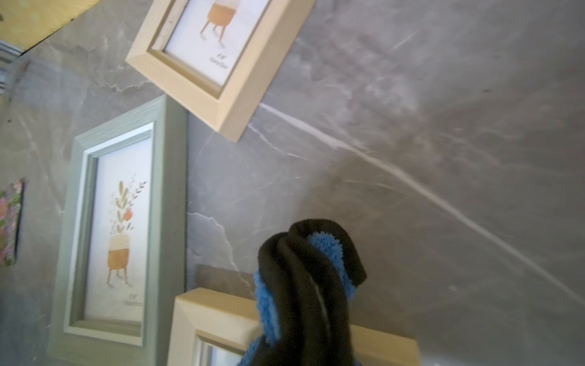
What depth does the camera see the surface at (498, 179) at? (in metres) 0.098 m
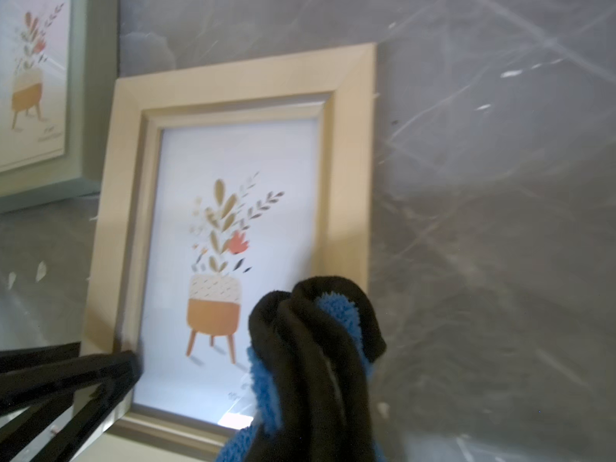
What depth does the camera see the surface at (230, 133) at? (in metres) 0.142 m
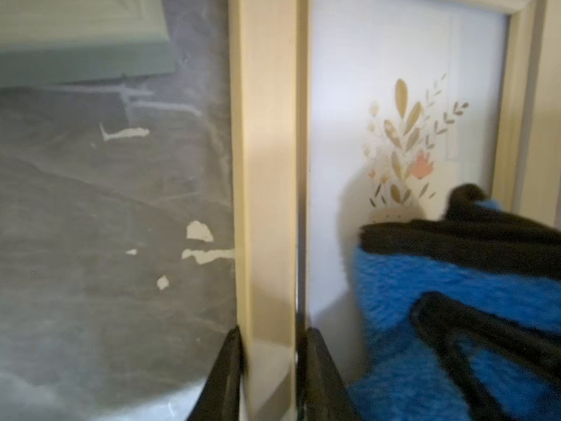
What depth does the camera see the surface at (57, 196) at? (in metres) 0.072 m
